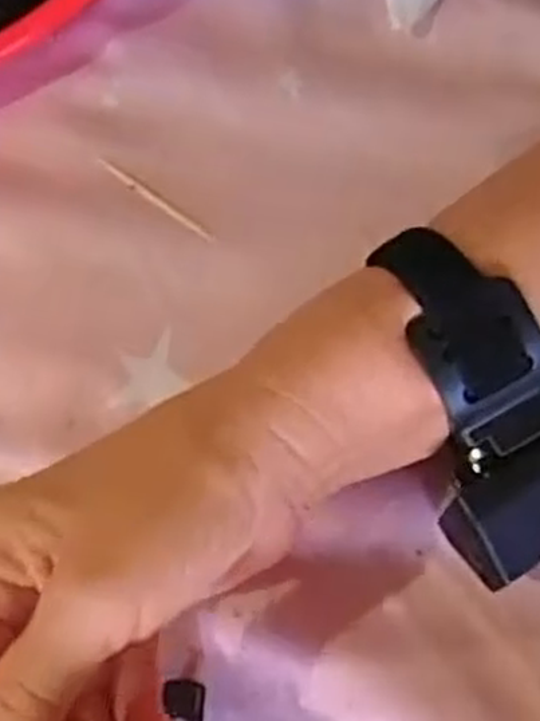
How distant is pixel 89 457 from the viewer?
0.912ft

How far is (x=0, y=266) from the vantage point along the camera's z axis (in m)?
0.375

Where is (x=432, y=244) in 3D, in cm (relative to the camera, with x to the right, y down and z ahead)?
(5.0, -3.6, 30.1)

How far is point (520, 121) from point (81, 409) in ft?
0.643

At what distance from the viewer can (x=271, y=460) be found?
0.901ft

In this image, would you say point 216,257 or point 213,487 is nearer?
point 213,487

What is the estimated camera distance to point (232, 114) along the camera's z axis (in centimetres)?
38.3

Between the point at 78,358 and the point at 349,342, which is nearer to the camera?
the point at 349,342

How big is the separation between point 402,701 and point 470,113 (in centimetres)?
21.3

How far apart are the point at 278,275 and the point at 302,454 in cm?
10.3

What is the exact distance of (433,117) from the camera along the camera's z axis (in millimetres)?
377

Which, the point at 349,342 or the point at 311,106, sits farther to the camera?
the point at 311,106

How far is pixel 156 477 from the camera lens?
0.264 metres

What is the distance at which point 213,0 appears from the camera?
40.3cm

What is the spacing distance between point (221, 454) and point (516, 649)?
12.7 cm

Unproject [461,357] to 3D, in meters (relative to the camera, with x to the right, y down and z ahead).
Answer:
(0.055, -0.001, 0.285)

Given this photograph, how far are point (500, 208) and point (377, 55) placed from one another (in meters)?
0.112

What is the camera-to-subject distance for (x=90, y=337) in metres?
0.365

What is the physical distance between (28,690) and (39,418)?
0.410 feet

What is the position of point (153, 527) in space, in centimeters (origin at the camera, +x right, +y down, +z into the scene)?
(-2.9, 4.2, 25.7)

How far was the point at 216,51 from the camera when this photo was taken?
1.291 feet
